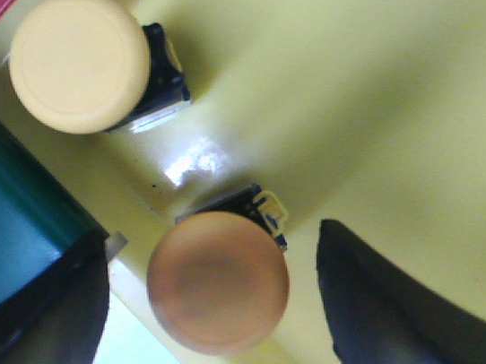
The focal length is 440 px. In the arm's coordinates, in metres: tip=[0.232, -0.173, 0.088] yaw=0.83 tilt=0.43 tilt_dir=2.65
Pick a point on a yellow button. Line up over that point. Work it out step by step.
Yellow button: at (218, 281)
Where the gripper would land: (218, 259)
Gap right in the picture ≈ 0.000 m
Gap up in the picture ≈ -0.004 m
Picture right, in the arm's axes = (cos(yaw), sin(yaw)) = (cos(0.83), sin(0.83)) = (0.675, 0.738)
Picture up, in the arm's axes = (-sin(yaw), cos(yaw)) = (-0.738, 0.675)
Move = gap right · picture right + gap up · picture up = 0.000 · (0.675, 0.738) + (-0.004) · (-0.738, 0.675) = (0.003, -0.003) m
New position = tip + move = (0.232, -0.173) + (0.003, -0.003) = (0.235, -0.176) m
Distance to move = √(0.003² + (-0.003)²) = 0.004 m
Lined up before moving (within 0.02 m)? 0.004 < 0.02, so yes
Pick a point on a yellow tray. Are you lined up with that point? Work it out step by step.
Yellow tray: at (353, 68)
Where the gripper would land: (218, 259)
Gap right in the picture ≈ 0.051 m
Gap up in the picture ≈ 0.064 m
Picture right, in the arm's axes = (cos(yaw), sin(yaw)) = (cos(0.83), sin(0.83)) = (0.675, 0.738)
Picture up, in the arm's axes = (-sin(yaw), cos(yaw)) = (-0.738, 0.675)
Move = gap right · picture right + gap up · picture up = 0.051 · (0.675, 0.738) + 0.064 · (-0.738, 0.675) = (-0.013, 0.081) m
New position = tip + move = (0.232, -0.173) + (-0.013, 0.081) = (0.219, -0.092) m
Distance to move = √((-0.013)² + 0.081²) = 0.082 m
Lined up (within 0.02 m)? 0.082 ≥ 0.02, so no
